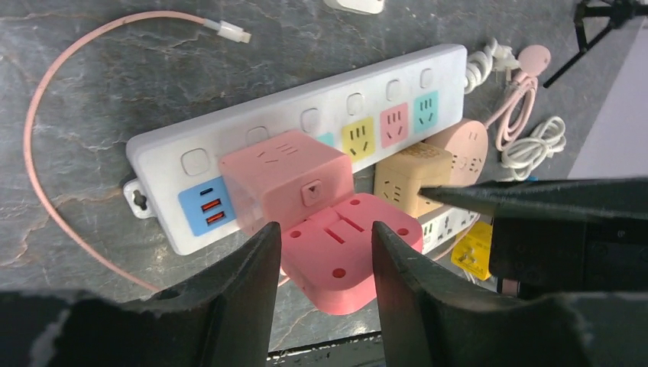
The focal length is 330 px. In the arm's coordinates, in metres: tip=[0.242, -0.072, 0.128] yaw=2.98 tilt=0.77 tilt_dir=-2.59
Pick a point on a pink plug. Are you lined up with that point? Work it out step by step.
Pink plug: at (286, 180)
Where the gripper would land if it went straight down: (290, 202)
Gap right in the picture ≈ -0.001 m
Gap up in the picture ≈ 0.012 m
Picture right, in the arm's axes = (cos(yaw), sin(yaw)) = (cos(2.98), sin(2.98)) = (-0.987, 0.161)
Picture up, in the arm's axes = (-sin(yaw), cos(yaw)) = (-0.161, -0.987)
Move = gap right · picture right + gap up · picture up = -0.001 · (-0.987, 0.161) + 0.012 · (-0.161, -0.987) = (-0.001, -0.012) m
Target = tip + move = (0.242, -0.072) + (-0.001, -0.012) = (0.241, -0.084) m
Distance to move = √((-0.001)² + (-0.012)²) = 0.012 m
Lined up (within 0.02 m)? 0.012 < 0.02, so yes
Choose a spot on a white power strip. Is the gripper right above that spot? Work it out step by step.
White power strip: at (321, 107)
Where the gripper would land if it went straight down: (290, 202)
Gap right in the picture ≈ 0.062 m
Gap up in the picture ≈ 0.033 m
Picture right, in the arm's axes = (cos(yaw), sin(yaw)) = (cos(2.98), sin(2.98)) = (-0.987, 0.161)
Picture up, in the arm's axes = (-sin(yaw), cos(yaw)) = (-0.161, -0.987)
Move = gap right · picture right + gap up · picture up = 0.062 · (-0.987, 0.161) + 0.033 · (-0.161, -0.987) = (-0.067, -0.023) m
Target = tip + move = (0.242, -0.072) + (-0.067, -0.023) = (0.175, -0.095) m
Distance to move = √((-0.067)² + (-0.023)²) = 0.071 m
Lined up (within 0.02 m)? 0.071 ≥ 0.02, so no
